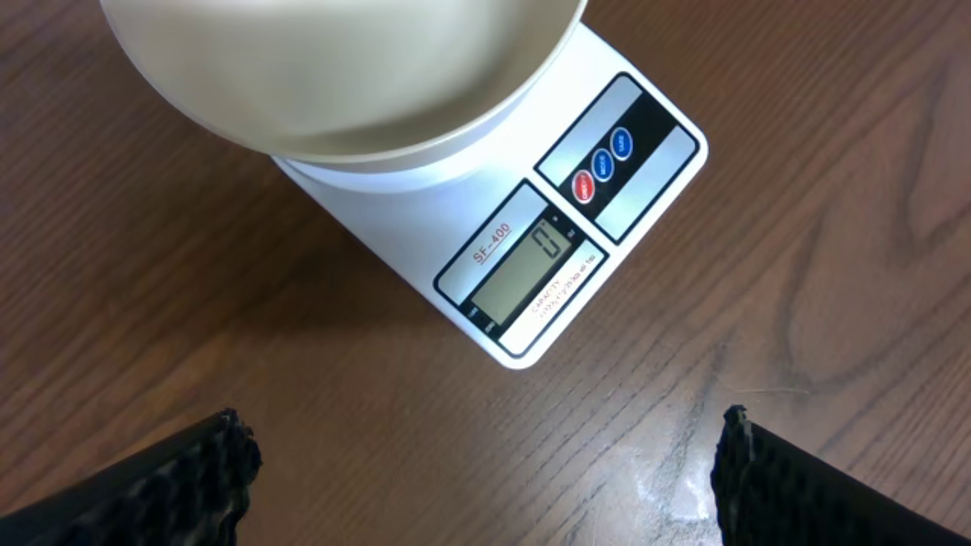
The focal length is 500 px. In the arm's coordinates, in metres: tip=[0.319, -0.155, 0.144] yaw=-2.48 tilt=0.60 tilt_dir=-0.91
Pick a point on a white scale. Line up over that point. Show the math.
White scale: at (507, 234)
Where the gripper would land: (487, 383)
Offset right in the picture ≈ 0.008 m
Offset up in the picture ≈ 0.071 m
Picture right, in the arm's axes = (cos(yaw), sin(yaw)) = (cos(-2.48), sin(-2.48)) = (-0.789, -0.614)
Picture up, in the arm's axes = (-sin(yaw), cos(yaw)) = (0.614, -0.789)
Move = offset right × picture right + offset up × picture up = 0.008 × (-0.789, -0.614) + 0.071 × (0.614, -0.789) = (0.037, -0.061) m
Target = tip + move = (0.319, -0.155) + (0.037, -0.061) = (0.356, -0.216) m
Distance to move = √(0.037² + (-0.061)²) = 0.071 m
Lined up before the move (within 0.02 m)? 0.071 ≥ 0.02, so no
